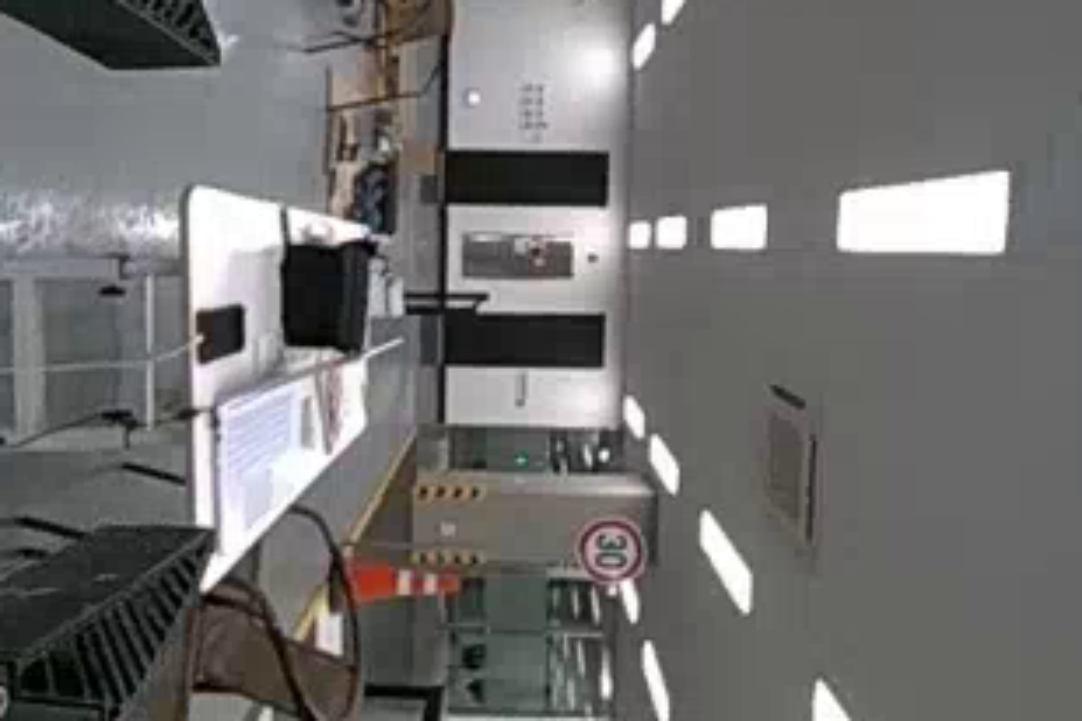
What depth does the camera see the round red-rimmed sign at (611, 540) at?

528.4 centimeters

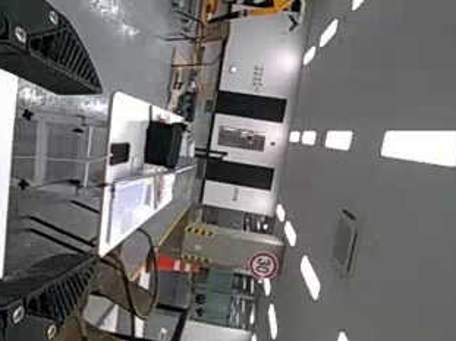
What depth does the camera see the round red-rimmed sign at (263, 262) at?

534.3 centimeters

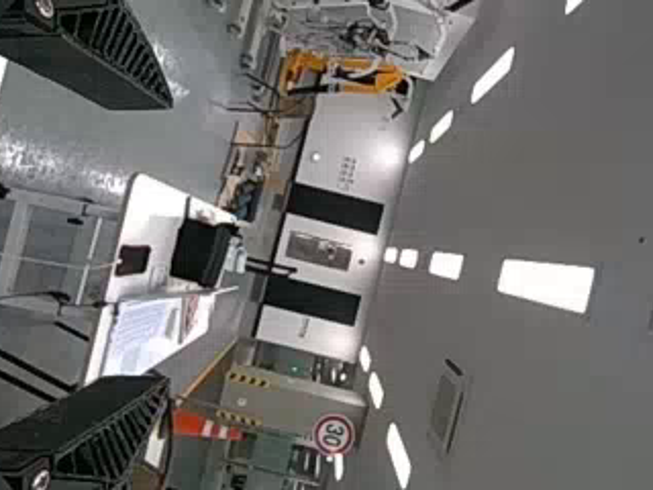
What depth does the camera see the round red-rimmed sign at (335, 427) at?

519.5 centimeters

